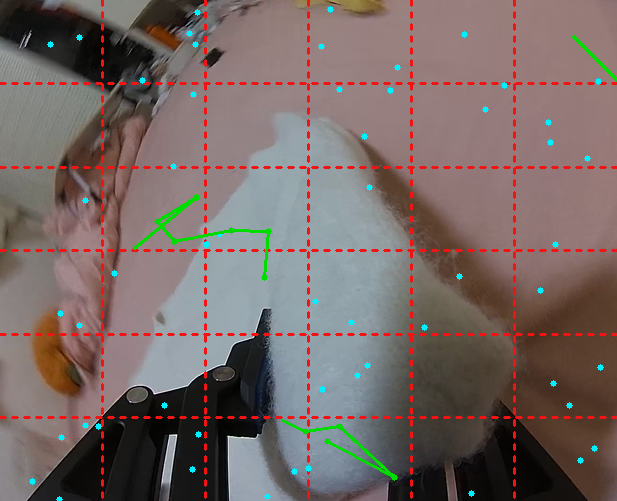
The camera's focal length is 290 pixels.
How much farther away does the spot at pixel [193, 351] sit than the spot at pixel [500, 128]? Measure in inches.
5.4 inches.
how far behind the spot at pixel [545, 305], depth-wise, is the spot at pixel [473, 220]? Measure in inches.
1.6 inches.
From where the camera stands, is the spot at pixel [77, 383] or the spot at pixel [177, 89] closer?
The spot at pixel [77, 383].
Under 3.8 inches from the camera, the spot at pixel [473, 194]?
Nope.
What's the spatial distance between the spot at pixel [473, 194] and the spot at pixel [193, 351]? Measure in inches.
11.3 inches.
